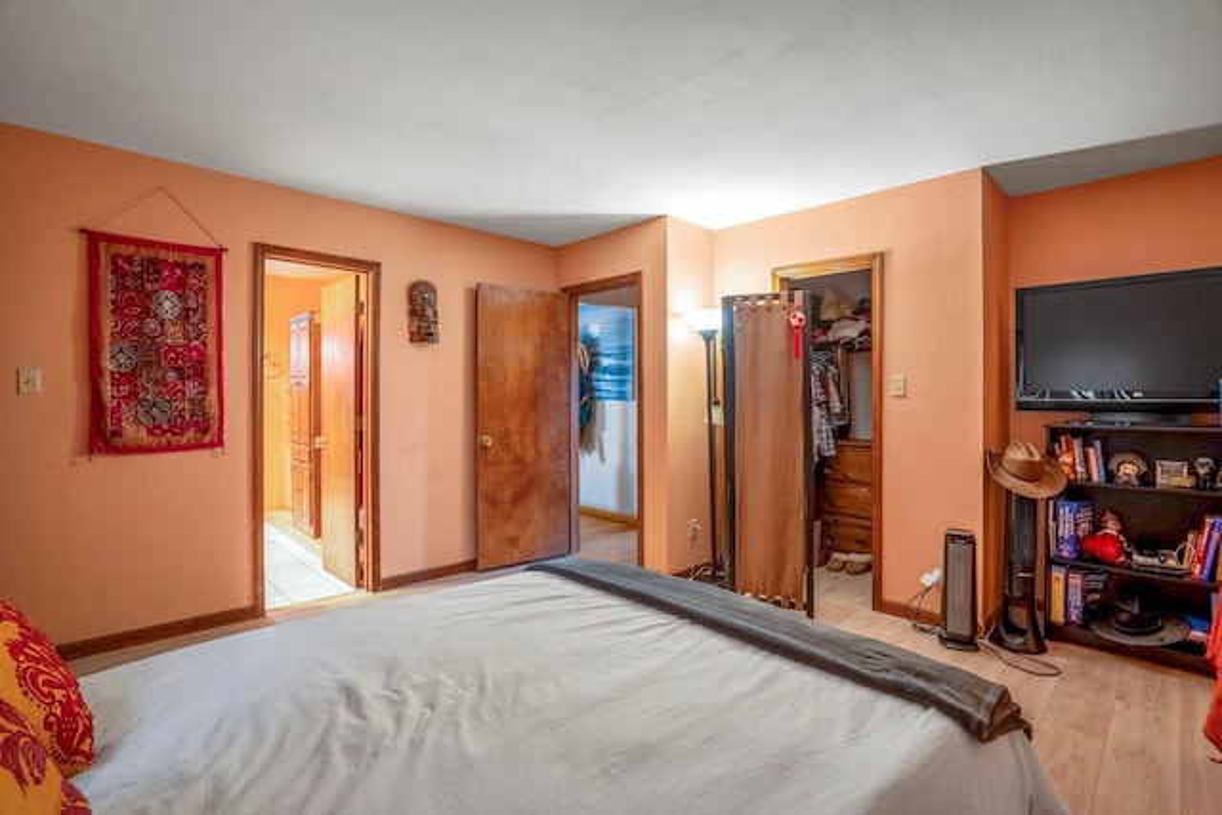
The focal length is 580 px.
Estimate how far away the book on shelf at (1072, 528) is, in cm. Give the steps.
Edge pixels: (1072, 498), (1072, 560)
True size ≈ 30.5 cm
Apparent size = 560 - 498 = 62 px
Distance from the camera = focal length × true size / apparent size = 580 × 30.5 / 62 = 285.3 cm
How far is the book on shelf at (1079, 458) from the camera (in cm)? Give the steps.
Edge pixels: (1076, 437), (1083, 480)
True size ≈ 21.4 cm
Apparent size = √((1083 - 1076)² + (480 - 437)²) = 44 px
Distance from the camera = focal length × true size / apparent size = 580 × 21.4 / 44 = 282.1 cm
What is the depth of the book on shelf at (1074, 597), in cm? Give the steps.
Edge pixels: (1075, 570), (1075, 625)
True size ≈ 26.7 cm
Apparent size = 625 - 570 = 55 px
Distance from the camera = focal length × true size / apparent size = 580 × 26.7 / 55 = 281.6 cm
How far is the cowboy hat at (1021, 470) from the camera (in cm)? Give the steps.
Edge pixels: (986, 451), (1053, 498)
True size ≈ 38.9 cm
Apparent size = √((1053 - 986)² + (498 - 451)²) = 82 px
Distance from the camera = focal length × true size / apparent size = 580 × 38.9 / 82 = 275.1 cm
